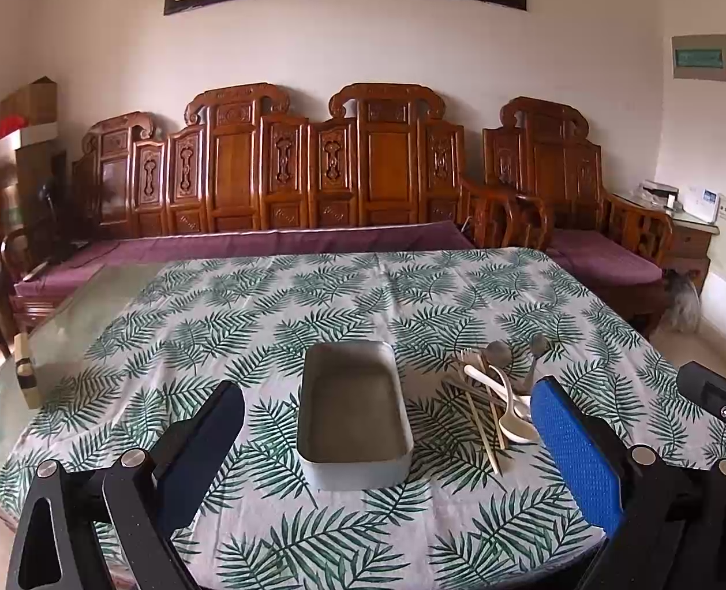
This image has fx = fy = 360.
Tell me the distance from the viewpoint to the leaf-print tablecloth at 284,317. I need it in m.
0.68 meters
For the carved wooden sofa at 302,178 and the empty grey rectangular tray at 354,415, whose distance to the camera is larger?
the carved wooden sofa
Estimate how far from the lens the surface at 270,467 is. I need it in m.
0.37 meters
How far away from the viewer does the surface at 285,1 sit (m)?
1.22 meters
Does the camera see the surface at 167,455 from a shorter distance than the surface at 676,209? (Y/N)
Y
Estimate depth: the surface at 194,152. I need it in m.
1.46 meters
What's the distance to the surface at 175,154 from the camera position (m)?
1.46 meters
